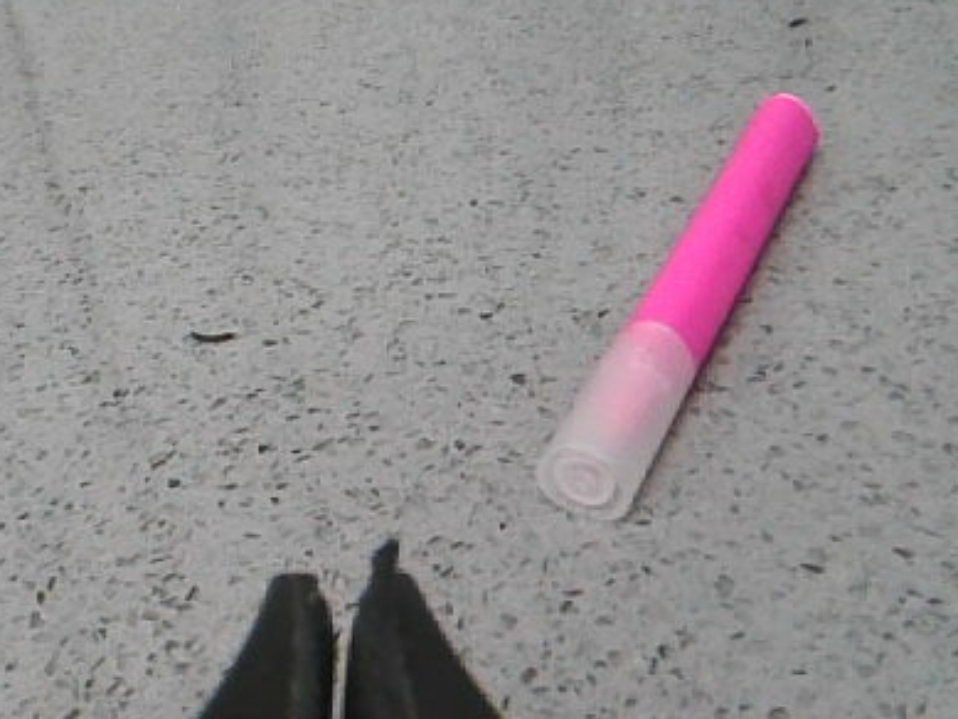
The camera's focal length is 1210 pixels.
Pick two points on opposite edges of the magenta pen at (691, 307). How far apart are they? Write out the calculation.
Physical size ≈ 1.5 cm
Edge pixels: (651, 286), (722, 324)
Size in the image = √((722 - 651)² + (324 - 286)²) = 81 px
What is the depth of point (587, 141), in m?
0.303
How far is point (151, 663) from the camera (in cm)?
18.4
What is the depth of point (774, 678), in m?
0.164
